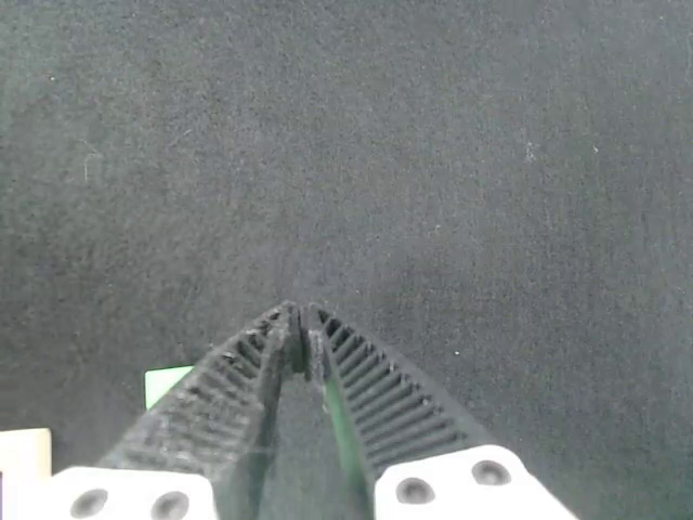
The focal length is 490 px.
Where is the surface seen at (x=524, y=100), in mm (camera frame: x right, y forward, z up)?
(73, 195, 60)

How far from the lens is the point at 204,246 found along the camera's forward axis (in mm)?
174

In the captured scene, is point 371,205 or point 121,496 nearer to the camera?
point 121,496

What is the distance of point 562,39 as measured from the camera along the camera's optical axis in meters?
0.201

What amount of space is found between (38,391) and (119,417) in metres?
0.028

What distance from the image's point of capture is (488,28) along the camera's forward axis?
0.199m

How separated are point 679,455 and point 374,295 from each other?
0.125 metres

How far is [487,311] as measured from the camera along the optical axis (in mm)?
180

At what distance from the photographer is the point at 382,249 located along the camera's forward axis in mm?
180

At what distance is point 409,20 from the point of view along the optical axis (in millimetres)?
196

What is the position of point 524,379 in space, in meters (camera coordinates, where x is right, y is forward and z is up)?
(0.066, 0.177, -0.045)

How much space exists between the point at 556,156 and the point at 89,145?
0.573 feet

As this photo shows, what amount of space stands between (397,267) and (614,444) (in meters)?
0.100

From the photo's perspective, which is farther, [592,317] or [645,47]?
[645,47]

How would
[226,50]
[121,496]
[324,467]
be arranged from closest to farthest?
[121,496] → [324,467] → [226,50]

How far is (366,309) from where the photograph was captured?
0.578ft

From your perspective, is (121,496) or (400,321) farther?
(400,321)

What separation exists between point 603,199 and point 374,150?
0.091m

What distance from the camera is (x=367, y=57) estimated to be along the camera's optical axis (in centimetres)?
19.2

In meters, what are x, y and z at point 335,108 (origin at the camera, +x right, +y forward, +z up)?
(-0.002, 0.187, 0.055)

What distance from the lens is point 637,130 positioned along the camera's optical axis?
7.79 inches

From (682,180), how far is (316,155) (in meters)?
0.146

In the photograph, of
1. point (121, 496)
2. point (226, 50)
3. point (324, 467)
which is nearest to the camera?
point (121, 496)
